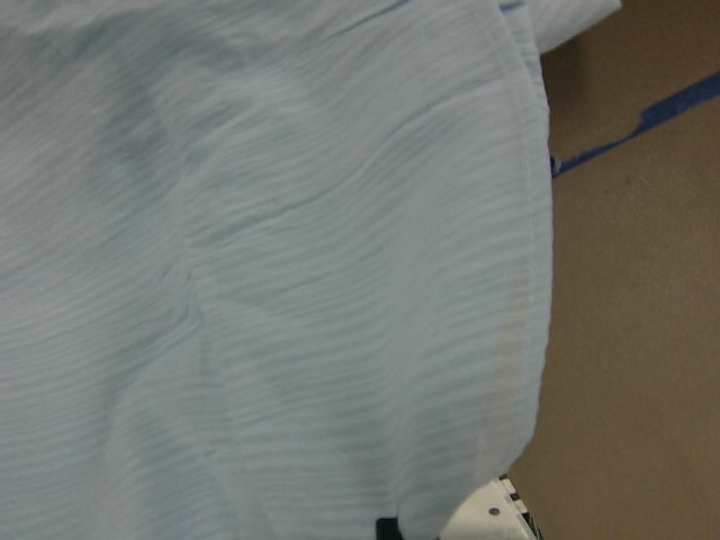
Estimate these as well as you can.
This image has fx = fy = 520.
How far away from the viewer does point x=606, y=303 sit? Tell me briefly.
In this image, the depth of point x=606, y=303 is roughly 26.6 cm.
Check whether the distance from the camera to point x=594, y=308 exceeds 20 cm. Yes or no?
Yes.
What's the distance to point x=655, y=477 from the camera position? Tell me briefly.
Looking through the camera, point x=655, y=477 is about 29.8 cm away.
